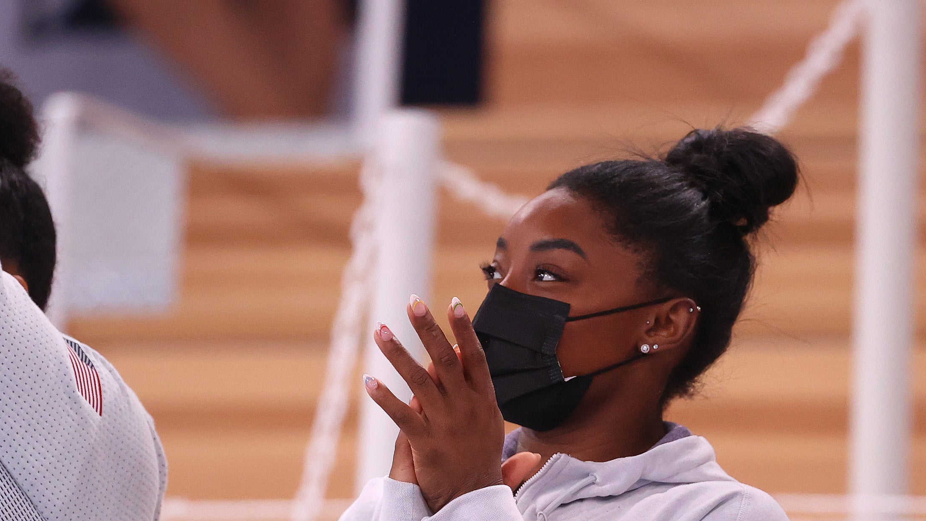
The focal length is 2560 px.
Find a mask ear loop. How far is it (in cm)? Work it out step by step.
Position in the image: (610, 313)
Edge pixels: (564, 380), (672, 298)
Span in pixels = √((672 - 564)² + (380 - 298)²) = 136 px
Real span ≈ 10.0 cm
Distance from the camera = focal length × real span / span in pixels = 2560 × 10.0 / 136 = 188.2 cm
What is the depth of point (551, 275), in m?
1.870
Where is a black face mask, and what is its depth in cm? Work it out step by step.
Position in the image: (533, 354)
Edge pixels: (503, 285), (559, 423)
Span in pixels = √((559 - 503)² + (423 - 285)²) = 149 px
Real span ≈ 10.8 cm
Distance from the camera = focal length × real span / span in pixels = 2560 × 10.8 / 149 = 185.6 cm
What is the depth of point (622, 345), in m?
1.884
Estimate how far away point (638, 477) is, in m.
1.830
